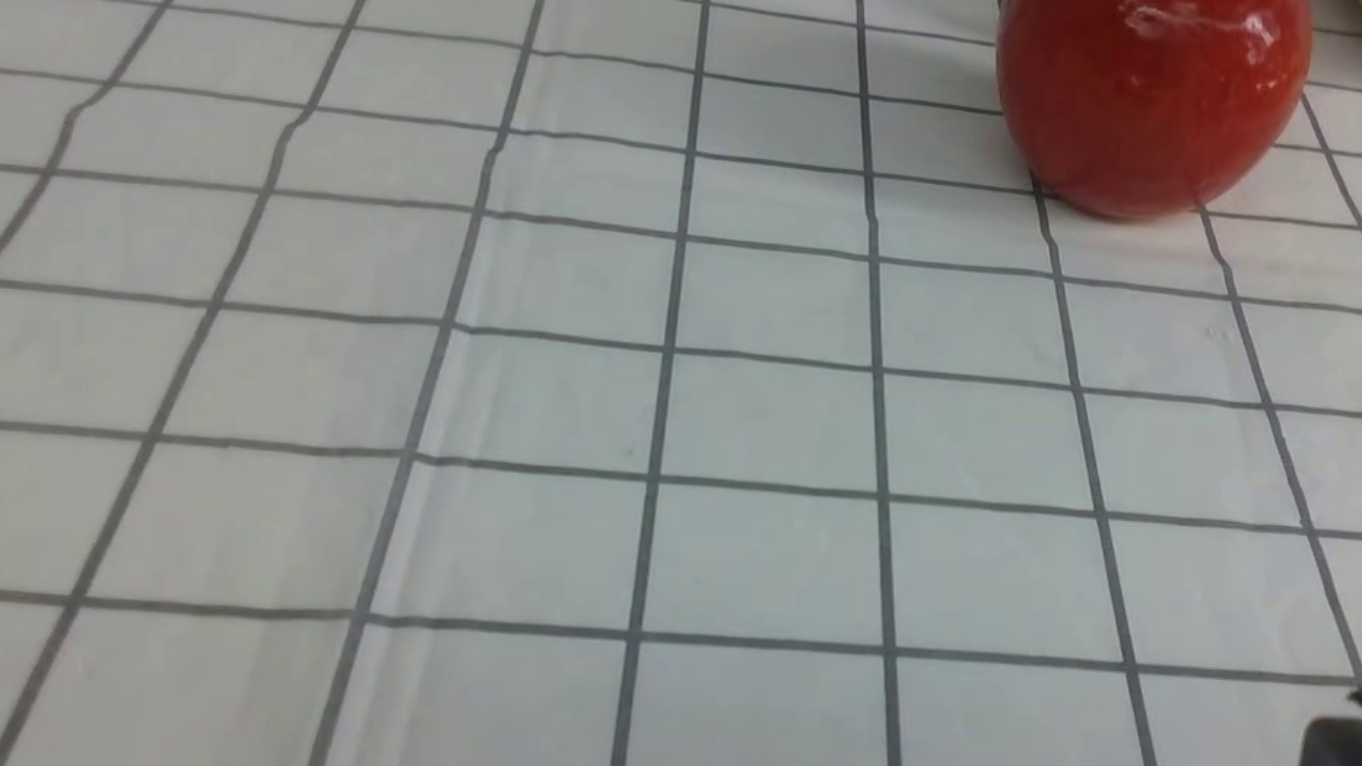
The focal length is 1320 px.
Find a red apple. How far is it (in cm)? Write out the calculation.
Location: (1152, 75)
Edge pixels: (997, 78), (1305, 78)
Size in pixels = 1305 - 997 = 308 px
Real size ≈ 7.7 cm
Distance = focal length · real size / size in pixels = 1320 · 7.7 / 308 = 33.0 cm
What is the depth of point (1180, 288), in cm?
34.4
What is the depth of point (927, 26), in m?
0.419
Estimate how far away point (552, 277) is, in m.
0.305
